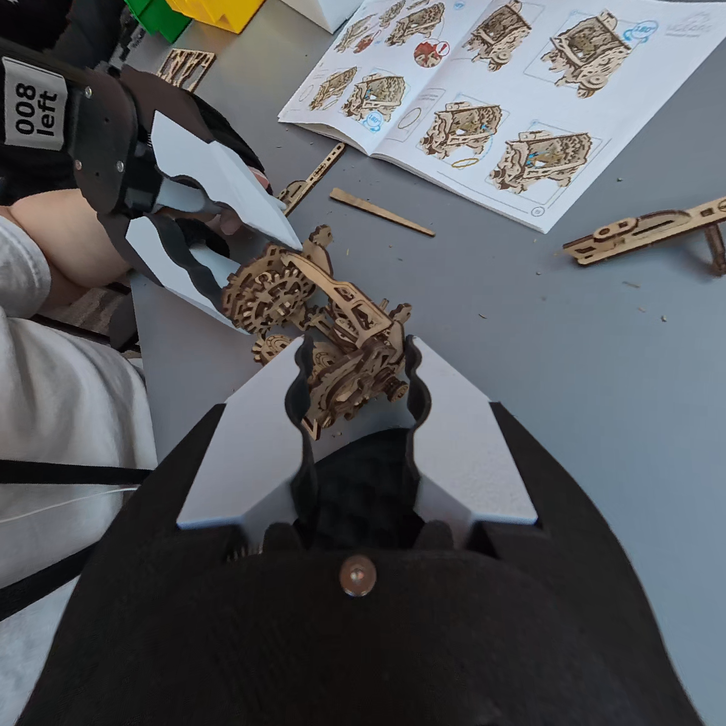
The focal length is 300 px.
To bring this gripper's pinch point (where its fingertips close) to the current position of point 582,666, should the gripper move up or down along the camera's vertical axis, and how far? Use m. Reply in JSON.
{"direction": "down", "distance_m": 0.054}

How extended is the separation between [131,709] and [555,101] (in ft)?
0.928

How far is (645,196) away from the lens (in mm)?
148

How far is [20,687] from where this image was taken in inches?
6.56

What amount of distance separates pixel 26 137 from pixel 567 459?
319 millimetres

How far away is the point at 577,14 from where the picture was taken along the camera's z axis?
18.6 cm

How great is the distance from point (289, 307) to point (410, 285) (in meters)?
0.078

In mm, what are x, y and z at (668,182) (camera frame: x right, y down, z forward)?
(146, -87, 146)

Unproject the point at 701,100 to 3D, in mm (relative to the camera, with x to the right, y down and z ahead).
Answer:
(165, -128, 149)

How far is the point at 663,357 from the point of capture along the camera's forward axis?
129mm

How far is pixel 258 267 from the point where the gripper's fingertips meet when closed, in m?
0.062

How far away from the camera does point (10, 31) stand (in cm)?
68.8

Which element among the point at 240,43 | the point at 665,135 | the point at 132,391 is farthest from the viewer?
the point at 240,43

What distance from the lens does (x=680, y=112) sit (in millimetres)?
151

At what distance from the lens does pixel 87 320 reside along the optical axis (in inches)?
82.68

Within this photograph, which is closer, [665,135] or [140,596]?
[140,596]

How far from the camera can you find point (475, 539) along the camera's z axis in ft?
0.207

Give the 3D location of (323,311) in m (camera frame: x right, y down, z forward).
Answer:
(-0.024, -0.031, 0.182)

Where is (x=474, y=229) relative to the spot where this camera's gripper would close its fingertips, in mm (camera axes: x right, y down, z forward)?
(69, -68, 32)

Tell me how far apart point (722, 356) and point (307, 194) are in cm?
27.8

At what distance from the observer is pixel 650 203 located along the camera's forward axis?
0.482 feet

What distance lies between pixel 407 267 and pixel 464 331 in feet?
0.196

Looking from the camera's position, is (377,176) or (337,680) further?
(377,176)

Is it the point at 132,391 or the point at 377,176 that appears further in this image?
the point at 132,391

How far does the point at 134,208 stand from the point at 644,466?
296 millimetres

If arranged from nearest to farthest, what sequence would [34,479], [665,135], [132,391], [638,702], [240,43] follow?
[638,702], [665,135], [34,479], [132,391], [240,43]

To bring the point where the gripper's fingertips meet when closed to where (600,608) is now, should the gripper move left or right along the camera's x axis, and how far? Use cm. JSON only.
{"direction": "right", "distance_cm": 4.0}
